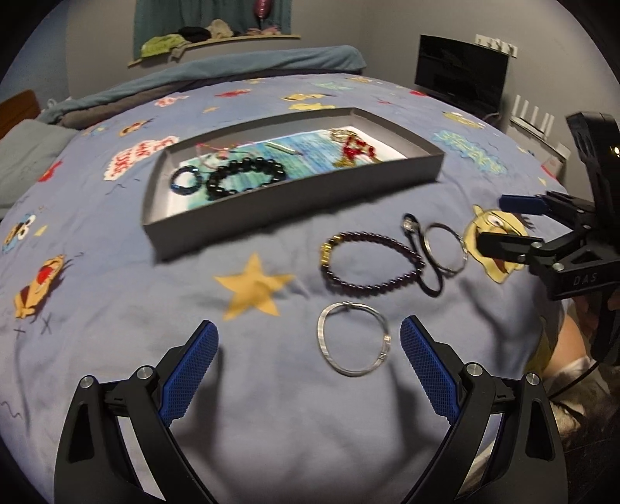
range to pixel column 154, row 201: 185 mm
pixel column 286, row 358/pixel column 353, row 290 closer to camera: Pixel column 286, row 358
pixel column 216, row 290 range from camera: 146 mm
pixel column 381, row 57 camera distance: 1537 mm
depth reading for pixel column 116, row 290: 136 mm
